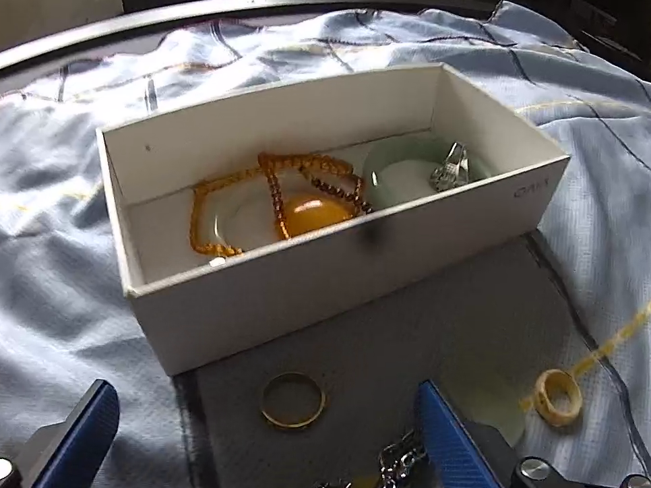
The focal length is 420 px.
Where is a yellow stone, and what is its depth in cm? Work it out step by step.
Location: (305, 211)
Edges: (285, 218), (340, 201)
Size in the image = √((340 - 285)² + (218 - 201)²) = 58 px
Actual size ≈ 2.4 cm
Depth = focal length × actual size / size in the image = 420 × 2.4 / 58 = 17.4 cm
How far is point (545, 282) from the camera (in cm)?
15.5
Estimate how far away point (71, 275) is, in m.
0.160
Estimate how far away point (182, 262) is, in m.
0.166
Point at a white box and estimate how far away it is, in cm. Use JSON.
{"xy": [200, 311], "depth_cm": 11.6}
